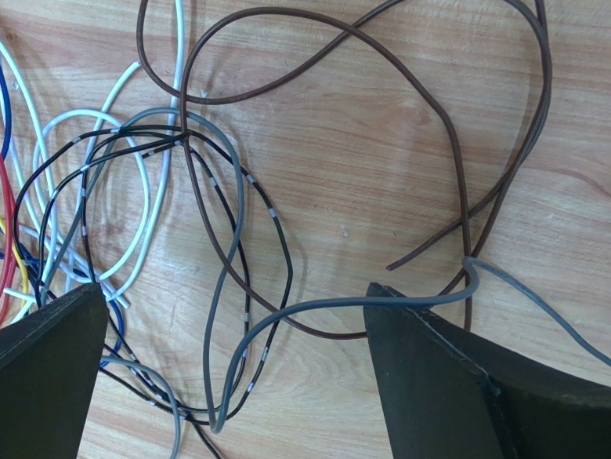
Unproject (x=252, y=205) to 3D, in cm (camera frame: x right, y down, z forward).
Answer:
(-1.8, -0.8, 16.5)

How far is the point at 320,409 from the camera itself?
0.181 m

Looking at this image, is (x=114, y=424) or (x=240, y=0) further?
(x=114, y=424)

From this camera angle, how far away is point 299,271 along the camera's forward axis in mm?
169

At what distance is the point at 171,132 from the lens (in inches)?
6.30

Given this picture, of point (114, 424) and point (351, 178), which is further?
point (114, 424)

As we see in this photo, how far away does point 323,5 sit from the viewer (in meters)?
0.147

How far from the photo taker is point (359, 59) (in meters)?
0.150

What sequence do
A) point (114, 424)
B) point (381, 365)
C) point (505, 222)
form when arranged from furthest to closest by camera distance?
1. point (114, 424)
2. point (505, 222)
3. point (381, 365)

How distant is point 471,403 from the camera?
0.274 feet

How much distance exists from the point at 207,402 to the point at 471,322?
97mm

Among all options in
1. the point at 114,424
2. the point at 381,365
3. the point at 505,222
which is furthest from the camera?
the point at 114,424

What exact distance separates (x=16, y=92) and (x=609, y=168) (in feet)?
0.610

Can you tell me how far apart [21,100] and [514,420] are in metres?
0.172

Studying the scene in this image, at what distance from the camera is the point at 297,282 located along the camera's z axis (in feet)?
0.556

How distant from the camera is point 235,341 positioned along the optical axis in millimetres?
178

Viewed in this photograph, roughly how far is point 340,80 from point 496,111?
0.044 meters

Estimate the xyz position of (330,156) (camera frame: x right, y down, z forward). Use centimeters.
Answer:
(0.7, -2.2, 15.8)

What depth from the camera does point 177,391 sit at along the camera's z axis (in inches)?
7.34

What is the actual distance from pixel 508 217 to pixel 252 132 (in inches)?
3.17

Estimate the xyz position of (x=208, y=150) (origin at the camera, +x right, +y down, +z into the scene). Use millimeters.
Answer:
(-32, -26, 162)

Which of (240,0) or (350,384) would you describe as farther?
(350,384)

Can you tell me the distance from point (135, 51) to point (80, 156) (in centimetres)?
4.1
